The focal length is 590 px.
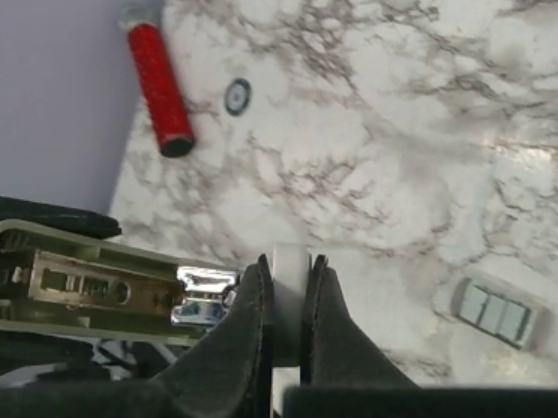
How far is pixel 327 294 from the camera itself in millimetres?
120

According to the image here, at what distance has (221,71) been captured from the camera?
2.095ft

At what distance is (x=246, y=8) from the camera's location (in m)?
0.62

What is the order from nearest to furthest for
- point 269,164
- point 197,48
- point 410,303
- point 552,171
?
point 552,171 → point 410,303 → point 269,164 → point 197,48

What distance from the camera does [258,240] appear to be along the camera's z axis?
1.836 feet

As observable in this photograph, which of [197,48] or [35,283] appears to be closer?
[35,283]

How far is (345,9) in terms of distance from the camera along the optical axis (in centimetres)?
50.7

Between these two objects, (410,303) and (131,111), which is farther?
(131,111)

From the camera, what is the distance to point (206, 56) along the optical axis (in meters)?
0.67

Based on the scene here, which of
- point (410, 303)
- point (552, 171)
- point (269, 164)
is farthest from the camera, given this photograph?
point (269, 164)

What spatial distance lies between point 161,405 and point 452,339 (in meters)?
0.38

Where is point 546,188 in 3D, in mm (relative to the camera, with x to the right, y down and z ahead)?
(167, -13, 356)

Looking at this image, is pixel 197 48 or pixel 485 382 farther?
pixel 197 48

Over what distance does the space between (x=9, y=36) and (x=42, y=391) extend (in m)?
0.75

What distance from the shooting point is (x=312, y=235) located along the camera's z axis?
506 millimetres

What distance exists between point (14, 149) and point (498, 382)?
2.017 feet

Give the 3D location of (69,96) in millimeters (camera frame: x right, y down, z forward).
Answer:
(-260, -141, 752)

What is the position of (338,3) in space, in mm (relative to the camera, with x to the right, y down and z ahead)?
(53, -182, 515)

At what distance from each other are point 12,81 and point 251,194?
342 millimetres

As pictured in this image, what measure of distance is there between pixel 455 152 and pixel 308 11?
0.722ft

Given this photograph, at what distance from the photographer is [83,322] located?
17.5 centimetres

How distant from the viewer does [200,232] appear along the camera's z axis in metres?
0.63

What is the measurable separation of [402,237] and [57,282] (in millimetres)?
305
